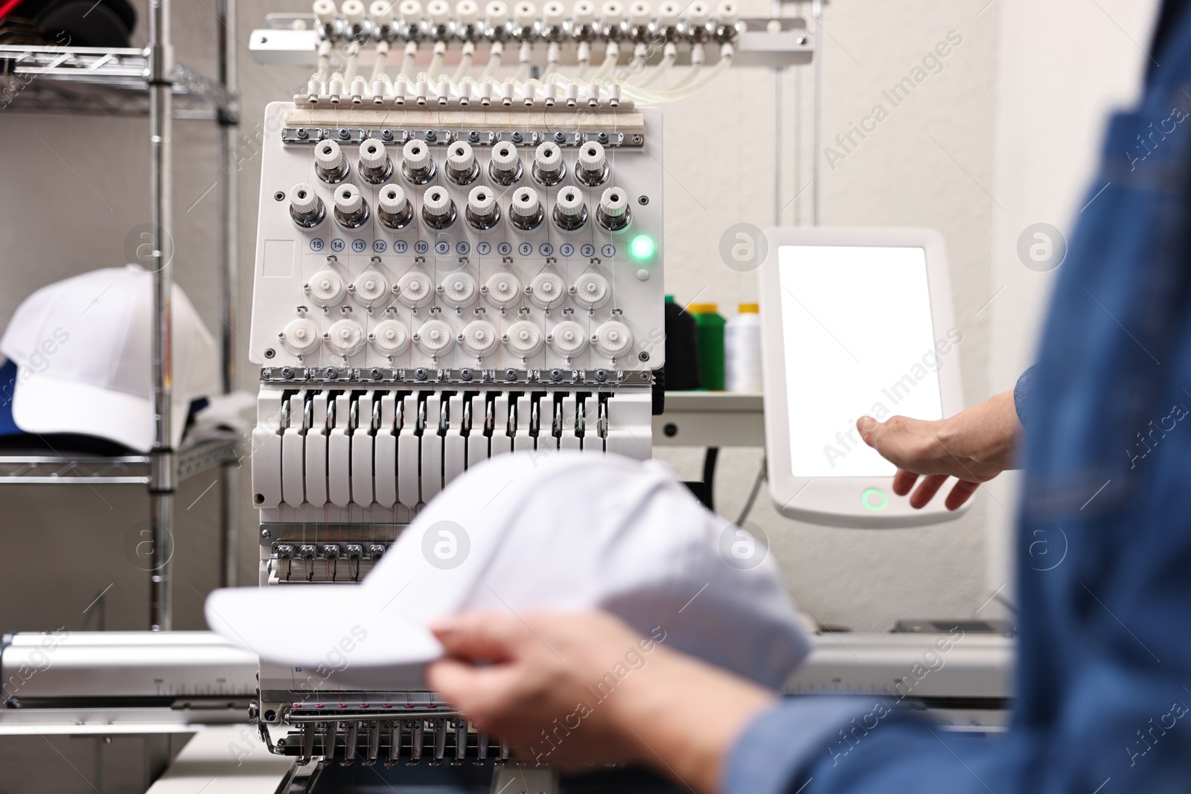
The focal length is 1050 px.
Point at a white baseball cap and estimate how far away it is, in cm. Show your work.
Pixel: (535, 567)
Opposite edges: (206, 605), (773, 562)
Apparent size = sqrt((773 - 206)**2 + (605 - 562)**2) = 569 px
Real size ~ 26.9 cm
Depth = focal length * real size / apparent size = 1050 * 26.9 / 569 = 49.6 cm
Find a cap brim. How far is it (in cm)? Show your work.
Pixel: (327, 632)
Opposite edges: (206, 603), (440, 656)
Apparent size = sqrt((440 - 206)**2 + (656 - 603)**2) = 240 px
Real size ~ 11.9 cm
Depth = focal length * real size / apparent size = 1050 * 11.9 / 240 = 52.1 cm
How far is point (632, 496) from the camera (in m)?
0.495
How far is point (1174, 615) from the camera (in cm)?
36.0
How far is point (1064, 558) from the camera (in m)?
0.374
